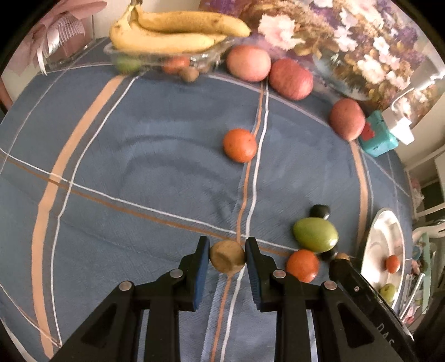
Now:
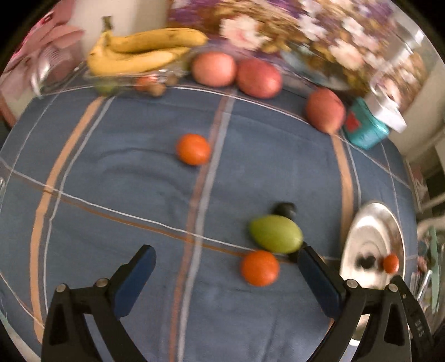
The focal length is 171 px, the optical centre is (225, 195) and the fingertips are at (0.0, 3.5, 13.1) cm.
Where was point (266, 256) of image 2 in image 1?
[308, 255]
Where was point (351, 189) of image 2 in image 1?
[366, 195]
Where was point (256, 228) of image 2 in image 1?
[300, 229]
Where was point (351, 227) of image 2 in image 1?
[370, 230]
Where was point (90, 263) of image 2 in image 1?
[115, 269]
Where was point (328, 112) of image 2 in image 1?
[354, 122]
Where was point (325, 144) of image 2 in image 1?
[346, 151]
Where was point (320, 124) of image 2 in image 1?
[344, 132]
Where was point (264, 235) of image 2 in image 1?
[306, 236]
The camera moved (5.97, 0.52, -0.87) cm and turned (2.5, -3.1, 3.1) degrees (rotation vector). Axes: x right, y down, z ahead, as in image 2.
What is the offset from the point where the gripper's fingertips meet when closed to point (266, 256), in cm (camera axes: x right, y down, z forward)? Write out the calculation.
Same point in image 1: (308, 255)
Lens distortion: too large to triangulate
Depth by eye ≈ 15.2 cm
Right of the camera ≈ 4.0 cm
Down from the camera ≈ 5.8 cm
Offset = (right, down, depth) - fingertips = (4.0, 5.8, 15.2) - (0.0, 3.5, 13.1) = (4.0, 2.3, 2.1) cm
Would the fingertips close on that exact spot? no
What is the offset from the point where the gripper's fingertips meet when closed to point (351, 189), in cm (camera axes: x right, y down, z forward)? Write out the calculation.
Same point in image 1: (366, 195)
Lens distortion: too large to triangulate
Depth by eye ≈ 22.2 cm
Right of the camera ≈ 20.4 cm
Down from the camera ≈ -1.0 cm
Offset = (right, down, depth) - fingertips = (20.4, -1.0, 22.2) - (0.0, 3.5, 13.1) = (20.4, -4.5, 9.1) cm
Would the fingertips close on that exact spot? no
